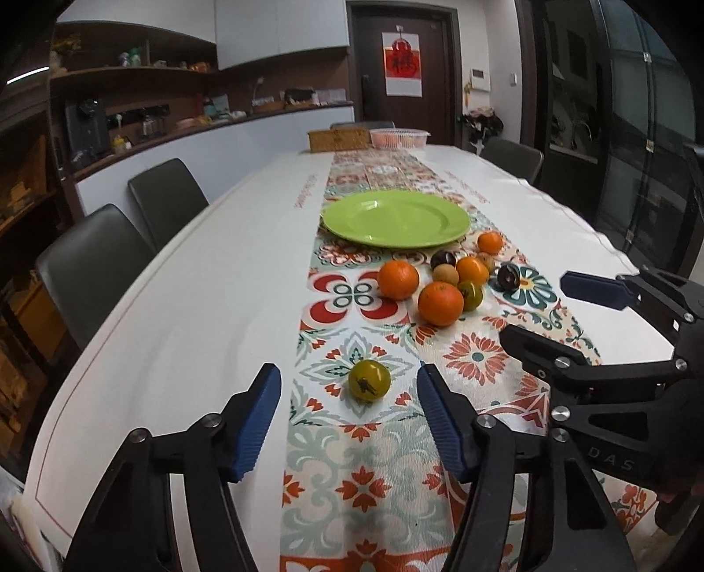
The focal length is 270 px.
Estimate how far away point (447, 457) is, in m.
0.074
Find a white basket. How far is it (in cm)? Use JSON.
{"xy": [382, 137], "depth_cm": 99.6}
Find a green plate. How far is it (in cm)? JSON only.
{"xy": [392, 219], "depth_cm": 40.1}
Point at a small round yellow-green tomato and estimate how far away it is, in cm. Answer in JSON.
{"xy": [370, 378], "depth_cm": 17.0}
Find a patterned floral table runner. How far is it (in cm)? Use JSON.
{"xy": [370, 499], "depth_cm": 12.7}
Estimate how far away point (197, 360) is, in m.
0.218
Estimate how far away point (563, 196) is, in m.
1.677
